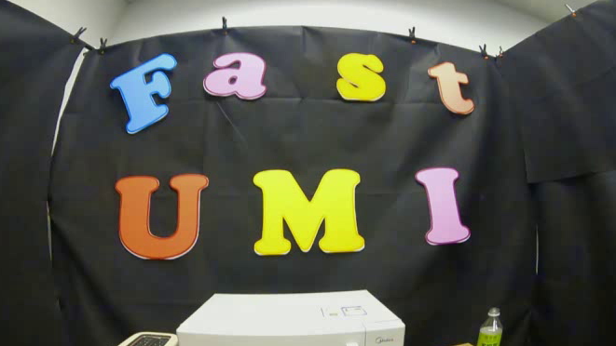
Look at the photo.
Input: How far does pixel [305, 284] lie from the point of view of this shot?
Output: ~83.9 cm
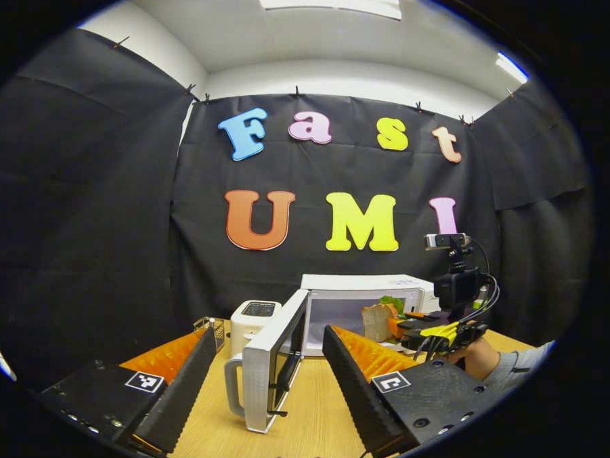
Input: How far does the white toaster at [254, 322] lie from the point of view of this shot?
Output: ~43.8 cm
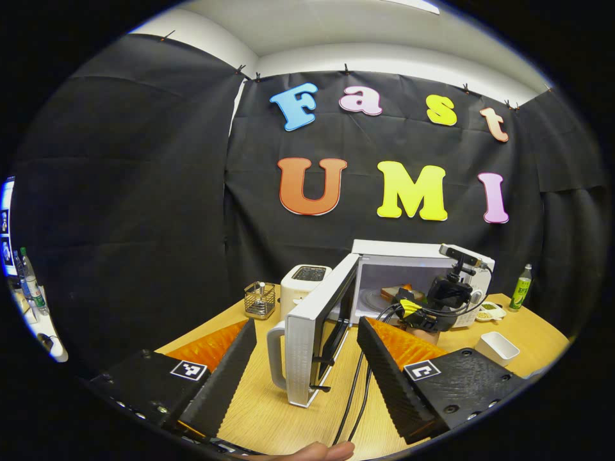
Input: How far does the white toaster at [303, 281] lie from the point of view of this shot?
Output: ~48.1 cm
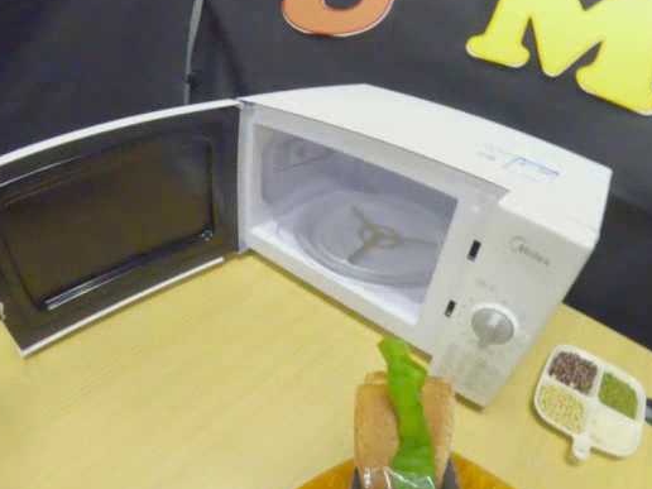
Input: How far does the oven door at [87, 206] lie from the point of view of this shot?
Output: ~39.1 cm
